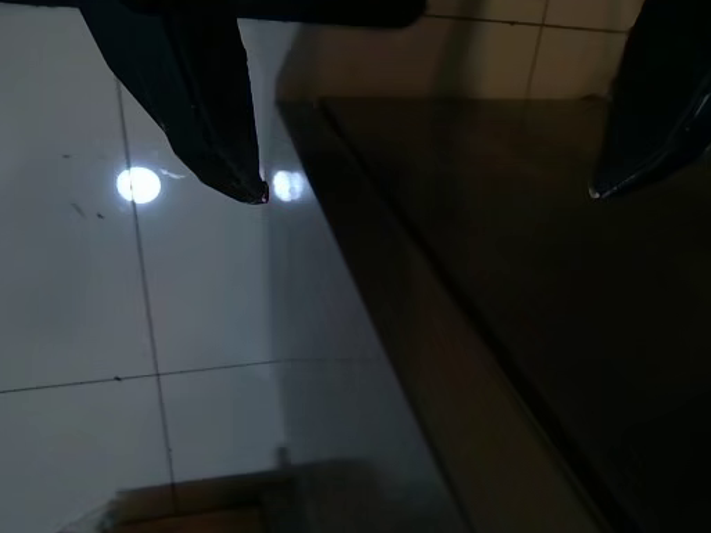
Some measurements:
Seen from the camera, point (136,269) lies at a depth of 758 millimetres.
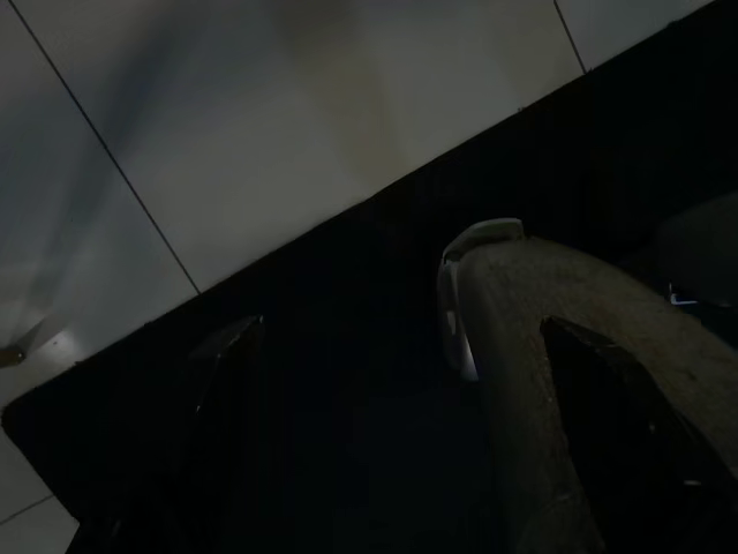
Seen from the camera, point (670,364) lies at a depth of 113 millimetres.
